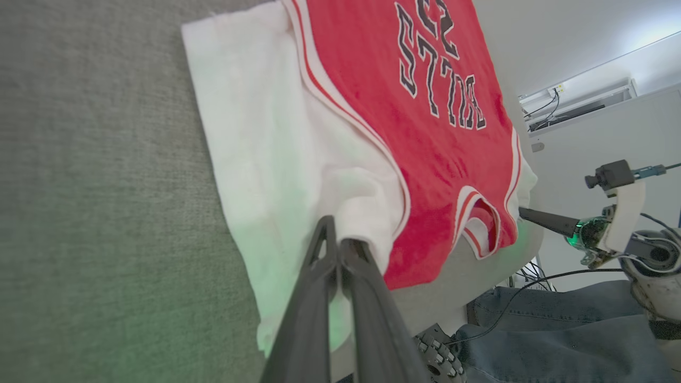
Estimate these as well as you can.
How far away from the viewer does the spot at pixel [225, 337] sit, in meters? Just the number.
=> 0.107
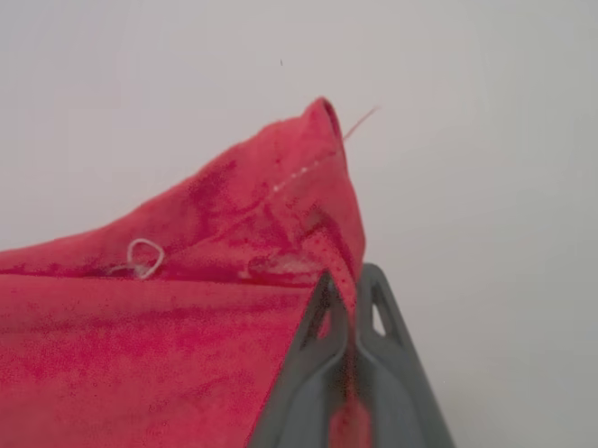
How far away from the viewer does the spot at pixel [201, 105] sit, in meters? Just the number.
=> 0.359
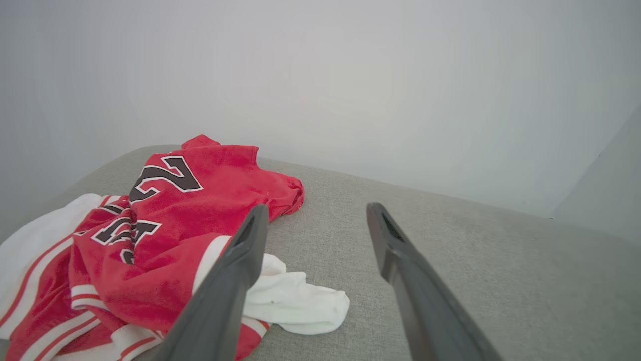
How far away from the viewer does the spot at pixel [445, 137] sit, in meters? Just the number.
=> 0.560
